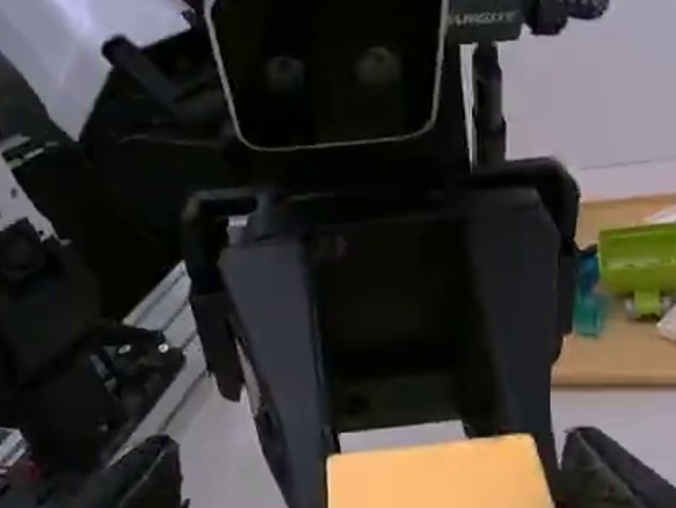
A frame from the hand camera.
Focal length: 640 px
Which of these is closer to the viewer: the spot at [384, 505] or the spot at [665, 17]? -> The spot at [384, 505]
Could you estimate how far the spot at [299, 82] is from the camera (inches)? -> 4.7 inches
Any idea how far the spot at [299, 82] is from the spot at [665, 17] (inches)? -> 26.2 inches
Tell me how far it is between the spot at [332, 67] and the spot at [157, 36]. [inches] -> 6.8 inches
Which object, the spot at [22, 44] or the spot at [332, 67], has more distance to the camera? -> The spot at [22, 44]
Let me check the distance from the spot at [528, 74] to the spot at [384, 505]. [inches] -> 27.7 inches
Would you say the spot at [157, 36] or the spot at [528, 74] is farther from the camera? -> The spot at [528, 74]
